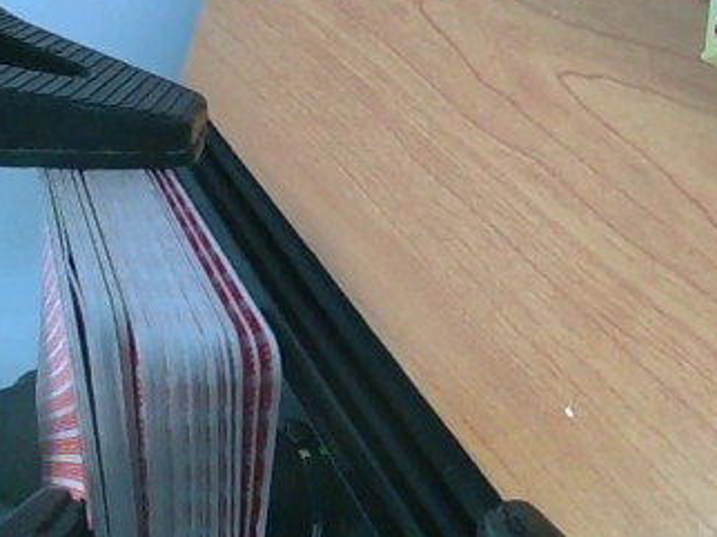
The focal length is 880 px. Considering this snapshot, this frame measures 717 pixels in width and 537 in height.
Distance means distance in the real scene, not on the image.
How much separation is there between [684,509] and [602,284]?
64mm

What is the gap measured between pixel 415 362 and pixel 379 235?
0.054 m

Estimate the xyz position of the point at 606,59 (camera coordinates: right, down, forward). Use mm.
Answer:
(73, -62, 261)

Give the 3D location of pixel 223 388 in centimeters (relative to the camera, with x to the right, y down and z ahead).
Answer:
(-1.3, 1.1, 8.0)

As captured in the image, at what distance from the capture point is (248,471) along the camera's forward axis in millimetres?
84

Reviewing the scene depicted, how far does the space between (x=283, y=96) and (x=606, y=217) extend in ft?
0.671

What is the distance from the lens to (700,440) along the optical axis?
231 millimetres

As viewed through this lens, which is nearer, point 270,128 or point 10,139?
point 10,139

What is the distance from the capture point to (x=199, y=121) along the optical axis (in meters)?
0.102

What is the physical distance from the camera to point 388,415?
1.112 feet

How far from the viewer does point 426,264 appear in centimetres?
32.4

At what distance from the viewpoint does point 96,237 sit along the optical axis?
0.089m

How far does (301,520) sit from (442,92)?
6.88 inches

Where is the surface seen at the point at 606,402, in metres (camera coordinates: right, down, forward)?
(0.070, 0.038, 0.256)

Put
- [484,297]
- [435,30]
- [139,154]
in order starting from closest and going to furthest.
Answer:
1. [139,154]
2. [484,297]
3. [435,30]

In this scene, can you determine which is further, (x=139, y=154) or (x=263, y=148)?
(x=263, y=148)

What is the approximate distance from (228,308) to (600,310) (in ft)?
0.631

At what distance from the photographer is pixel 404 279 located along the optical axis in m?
0.334

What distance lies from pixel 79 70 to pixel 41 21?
1.481 ft

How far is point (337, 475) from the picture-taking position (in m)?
0.349

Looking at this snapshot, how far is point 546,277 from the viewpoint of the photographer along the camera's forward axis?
10.89 inches

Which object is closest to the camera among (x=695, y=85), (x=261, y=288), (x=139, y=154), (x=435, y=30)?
(x=139, y=154)

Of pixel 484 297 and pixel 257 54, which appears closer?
pixel 484 297
